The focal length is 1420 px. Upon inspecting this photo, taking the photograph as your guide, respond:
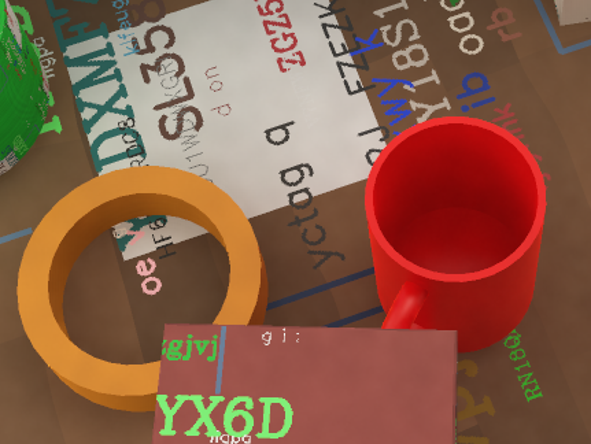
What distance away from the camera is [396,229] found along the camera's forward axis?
60.5 cm

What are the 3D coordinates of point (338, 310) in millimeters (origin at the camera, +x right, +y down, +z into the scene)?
(18, 38, 604)

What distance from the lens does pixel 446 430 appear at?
0.412m

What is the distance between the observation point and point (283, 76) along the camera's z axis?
651 millimetres

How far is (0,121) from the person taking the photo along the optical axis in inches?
24.00

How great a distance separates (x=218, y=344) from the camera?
0.430m

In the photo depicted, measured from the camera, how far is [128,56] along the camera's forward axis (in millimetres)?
663

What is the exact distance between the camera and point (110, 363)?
22.83 inches

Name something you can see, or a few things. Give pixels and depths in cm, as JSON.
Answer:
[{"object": "mug", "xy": [455, 225], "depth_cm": 60.9}]

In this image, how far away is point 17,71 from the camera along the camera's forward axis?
60.7cm
